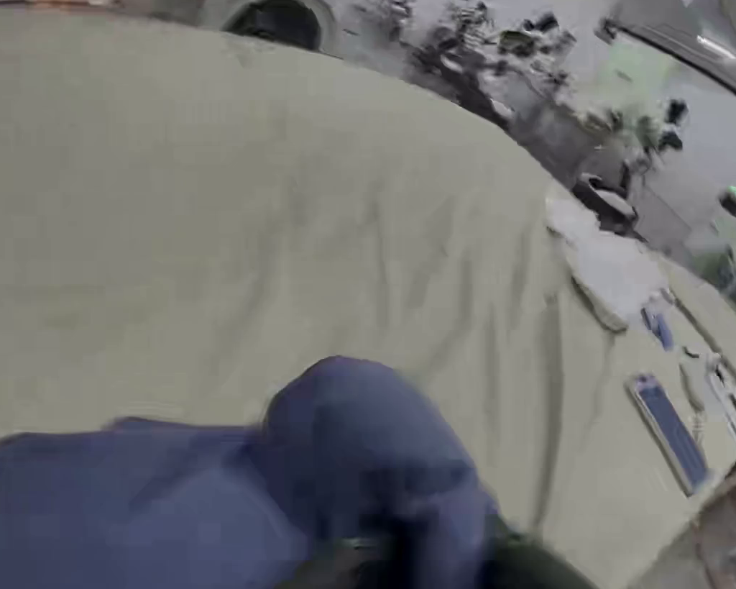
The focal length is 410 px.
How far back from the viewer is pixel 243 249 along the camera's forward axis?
0.275 m

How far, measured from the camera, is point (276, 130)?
0.428 metres

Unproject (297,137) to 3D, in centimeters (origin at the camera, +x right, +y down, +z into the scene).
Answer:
(-8.1, -17.6, 43.7)

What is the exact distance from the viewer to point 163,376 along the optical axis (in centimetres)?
18.7

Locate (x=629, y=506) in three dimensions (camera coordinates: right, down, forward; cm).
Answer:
(19.5, 16.0, 23.8)

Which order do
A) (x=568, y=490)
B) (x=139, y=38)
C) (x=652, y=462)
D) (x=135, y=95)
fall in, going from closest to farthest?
1. (x=568, y=490)
2. (x=652, y=462)
3. (x=135, y=95)
4. (x=139, y=38)

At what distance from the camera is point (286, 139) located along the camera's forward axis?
1.377 feet

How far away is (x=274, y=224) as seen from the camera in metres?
0.309

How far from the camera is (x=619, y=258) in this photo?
0.553 metres

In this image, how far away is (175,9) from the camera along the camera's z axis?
109.6 cm

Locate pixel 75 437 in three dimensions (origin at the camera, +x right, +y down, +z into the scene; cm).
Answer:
(-13.3, 5.8, 14.7)

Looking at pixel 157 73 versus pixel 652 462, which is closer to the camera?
pixel 652 462

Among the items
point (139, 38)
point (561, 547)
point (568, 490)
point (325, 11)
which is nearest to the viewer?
point (561, 547)

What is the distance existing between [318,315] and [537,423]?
0.172 meters

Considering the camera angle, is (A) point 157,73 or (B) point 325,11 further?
(B) point 325,11

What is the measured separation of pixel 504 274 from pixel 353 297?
0.187 metres

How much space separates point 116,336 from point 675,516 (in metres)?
0.428

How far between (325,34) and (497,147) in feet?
3.264

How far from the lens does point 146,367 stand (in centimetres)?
18.6

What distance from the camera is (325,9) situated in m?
1.276

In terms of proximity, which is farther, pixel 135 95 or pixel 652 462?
pixel 135 95

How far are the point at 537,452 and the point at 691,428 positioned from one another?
10.49 inches

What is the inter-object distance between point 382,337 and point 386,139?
35.7 cm
